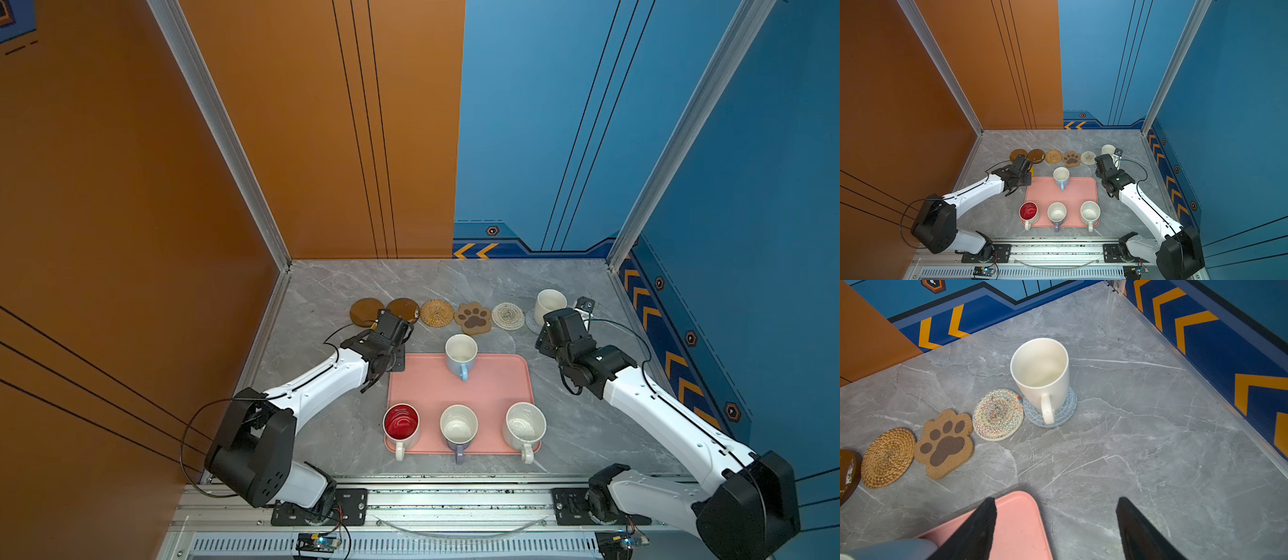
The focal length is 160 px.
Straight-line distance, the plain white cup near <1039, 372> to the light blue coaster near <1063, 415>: 8.4 centimetres.
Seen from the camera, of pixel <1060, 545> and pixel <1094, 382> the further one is pixel <1094, 382>.
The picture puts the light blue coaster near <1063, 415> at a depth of 29.4 centimetres.
